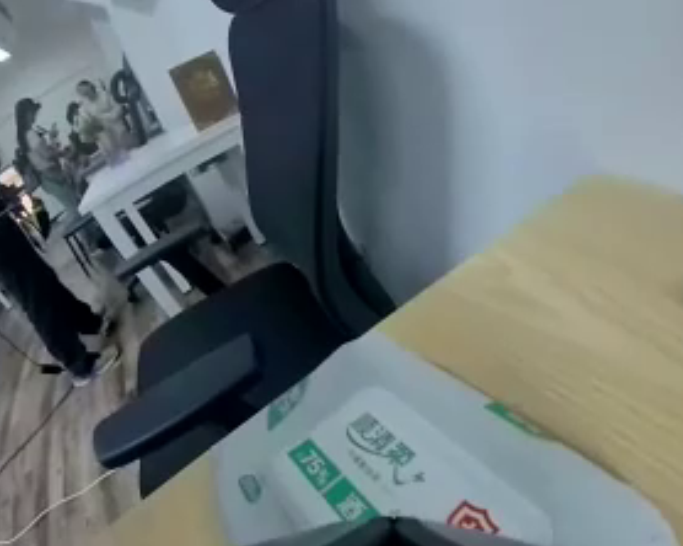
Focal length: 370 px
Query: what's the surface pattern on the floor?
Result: wood-grain planks
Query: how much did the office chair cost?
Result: Can't tell the chair's price from the photo.
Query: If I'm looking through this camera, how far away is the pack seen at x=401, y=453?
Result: 133 millimetres
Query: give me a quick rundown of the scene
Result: A white and green pack with Chinese text lies on a light wood tabletop, next to a black office chair with armrests. Behind the chair there's a white table with a brown rectangular item on it, and several people are in the background on the left. The view is tilted, and the gripper shows at the bottom edge.
